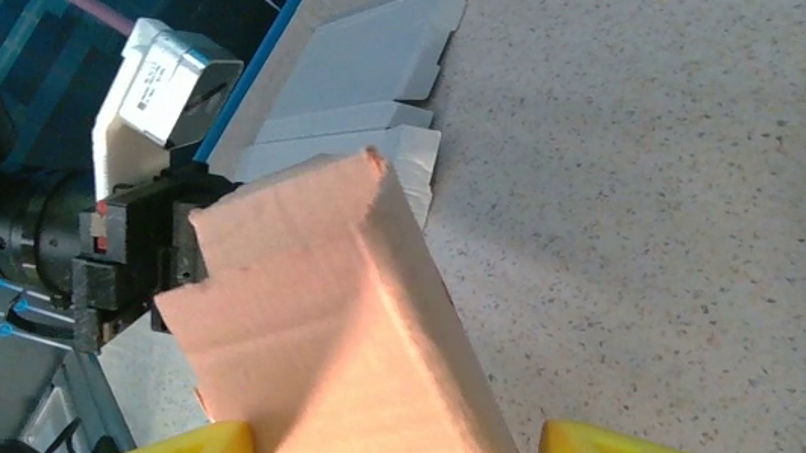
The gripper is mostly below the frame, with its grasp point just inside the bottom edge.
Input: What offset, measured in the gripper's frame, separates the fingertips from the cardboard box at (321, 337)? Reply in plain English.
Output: Looks like 1.1 cm to the left, 2.0 cm up and 0.2 cm forward.
